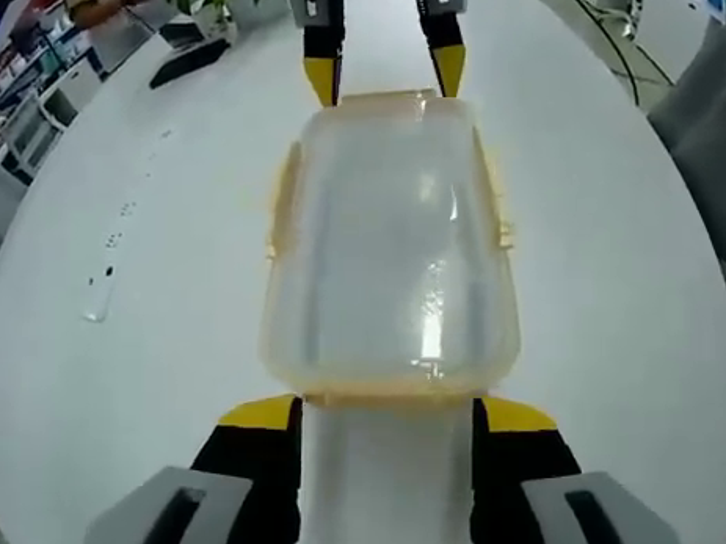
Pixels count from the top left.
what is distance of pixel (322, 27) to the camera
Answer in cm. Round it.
Approximately 16 cm.
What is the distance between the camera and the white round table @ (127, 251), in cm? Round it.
It's roughly 28 cm from the lens.
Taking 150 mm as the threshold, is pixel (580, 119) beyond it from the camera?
Yes.
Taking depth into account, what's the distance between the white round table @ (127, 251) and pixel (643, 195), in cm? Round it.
They're about 49 cm apart.
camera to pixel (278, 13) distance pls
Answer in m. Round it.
0.49 m, roughly.
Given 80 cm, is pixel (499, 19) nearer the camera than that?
Yes.
